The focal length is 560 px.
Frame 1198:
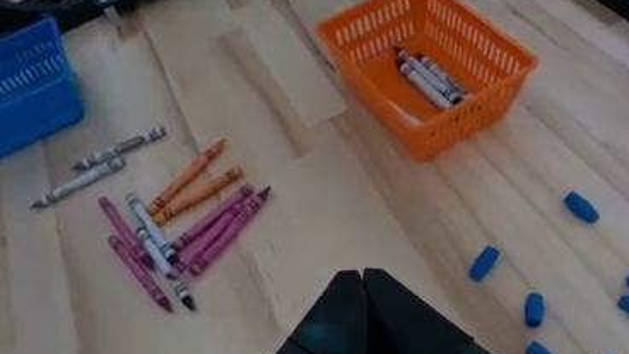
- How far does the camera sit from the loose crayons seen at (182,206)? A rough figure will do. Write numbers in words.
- four hundred fifty-six millimetres
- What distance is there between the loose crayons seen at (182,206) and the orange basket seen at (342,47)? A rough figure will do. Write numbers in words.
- one hundred ninety-eight millimetres
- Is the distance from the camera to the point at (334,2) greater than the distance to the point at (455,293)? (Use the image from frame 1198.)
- yes
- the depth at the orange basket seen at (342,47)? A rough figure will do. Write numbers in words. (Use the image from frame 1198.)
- five hundred millimetres
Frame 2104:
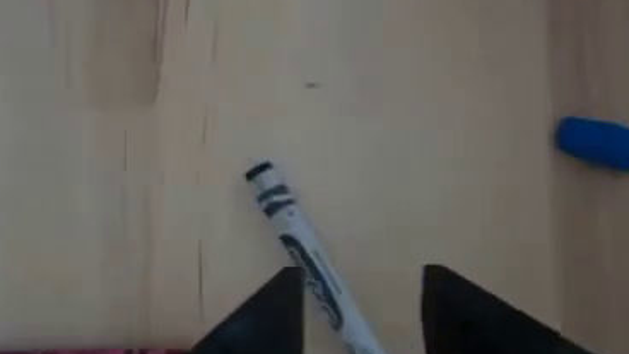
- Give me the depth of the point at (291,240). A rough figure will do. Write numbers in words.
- one hundred fifty-one millimetres
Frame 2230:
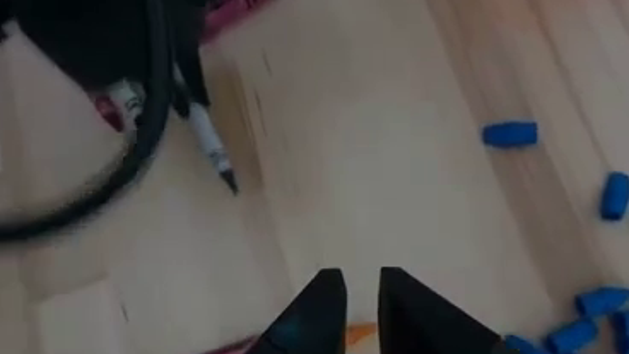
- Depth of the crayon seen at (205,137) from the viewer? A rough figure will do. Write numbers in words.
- two hundred seventy-nine millimetres
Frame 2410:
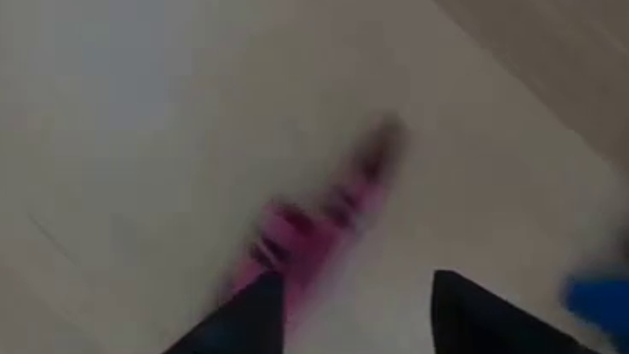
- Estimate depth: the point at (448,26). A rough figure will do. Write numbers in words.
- one hundred nineteen millimetres
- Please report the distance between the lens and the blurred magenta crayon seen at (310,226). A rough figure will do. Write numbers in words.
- one hundred twenty-six millimetres
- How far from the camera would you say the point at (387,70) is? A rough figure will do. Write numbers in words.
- one hundred twenty millimetres
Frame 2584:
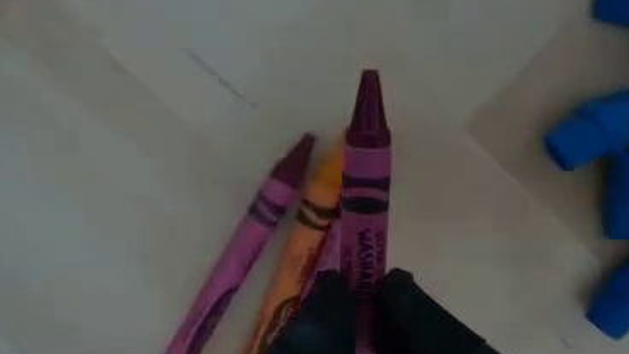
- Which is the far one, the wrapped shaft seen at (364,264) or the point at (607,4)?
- the point at (607,4)
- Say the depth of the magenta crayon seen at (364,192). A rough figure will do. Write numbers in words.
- ninety-seven millimetres
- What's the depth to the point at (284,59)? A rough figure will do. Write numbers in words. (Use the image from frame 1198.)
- five hundred fifty millimetres
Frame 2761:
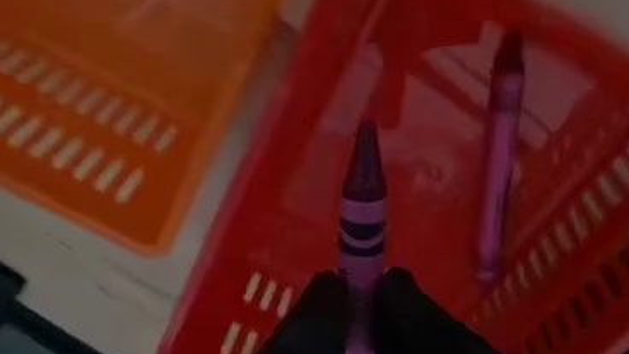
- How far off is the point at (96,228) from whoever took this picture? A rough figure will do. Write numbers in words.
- one hundred fifty-nine millimetres
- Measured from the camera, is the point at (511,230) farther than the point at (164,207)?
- yes
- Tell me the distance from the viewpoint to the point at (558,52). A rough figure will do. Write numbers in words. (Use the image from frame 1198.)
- four hundred eighty-eight millimetres
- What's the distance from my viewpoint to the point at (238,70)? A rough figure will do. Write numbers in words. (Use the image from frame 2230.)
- three hundred four millimetres
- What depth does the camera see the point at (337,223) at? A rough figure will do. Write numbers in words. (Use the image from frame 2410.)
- one hundred twenty-six millimetres
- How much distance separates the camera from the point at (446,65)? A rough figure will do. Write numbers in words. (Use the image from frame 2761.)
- one hundred seventy-four millimetres
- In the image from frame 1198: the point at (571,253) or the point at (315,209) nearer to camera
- the point at (571,253)
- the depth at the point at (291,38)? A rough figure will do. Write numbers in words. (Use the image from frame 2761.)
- one hundred seventy-nine millimetres
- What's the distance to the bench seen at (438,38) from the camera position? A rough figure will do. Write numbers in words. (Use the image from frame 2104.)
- one hundred fifty-nine millimetres
